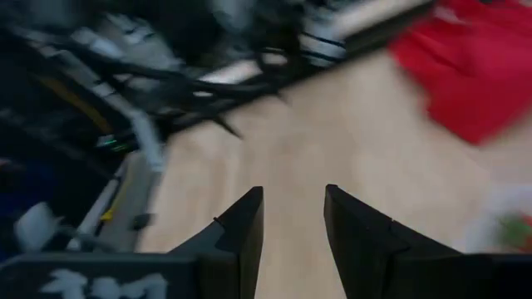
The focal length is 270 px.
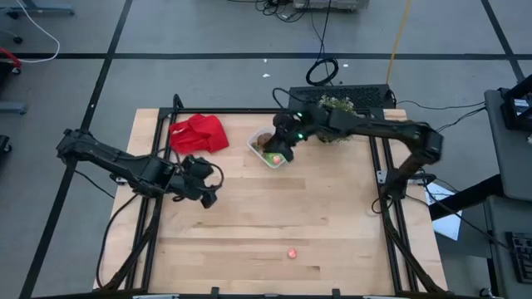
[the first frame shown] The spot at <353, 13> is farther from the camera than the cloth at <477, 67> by 271 millimeters.
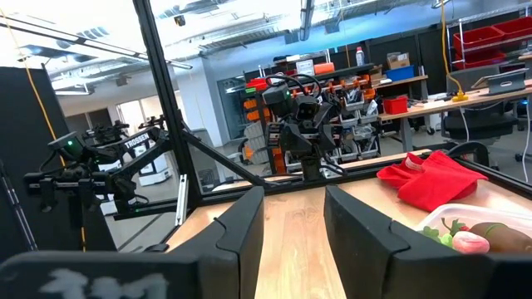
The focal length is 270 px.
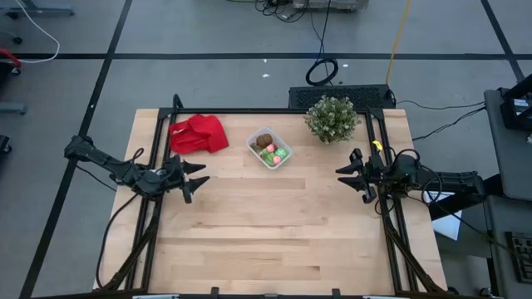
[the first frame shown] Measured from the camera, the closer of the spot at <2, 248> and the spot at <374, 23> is the spot at <374, 23>.
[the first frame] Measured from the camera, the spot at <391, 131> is 380 millimeters away.
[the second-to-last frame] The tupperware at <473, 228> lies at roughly 353 millimeters from the camera.
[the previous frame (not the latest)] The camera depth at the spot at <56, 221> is 2230 millimeters.
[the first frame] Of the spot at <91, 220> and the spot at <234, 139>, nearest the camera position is the spot at <234, 139>.
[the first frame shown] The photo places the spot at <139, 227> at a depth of 527 millimeters.
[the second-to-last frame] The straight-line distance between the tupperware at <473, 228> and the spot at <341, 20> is 5634 millimeters.
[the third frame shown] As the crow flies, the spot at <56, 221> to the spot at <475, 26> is 6782 millimeters.
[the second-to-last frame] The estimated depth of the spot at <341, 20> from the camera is 5188 millimeters.
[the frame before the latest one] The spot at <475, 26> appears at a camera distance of 4842 millimeters.
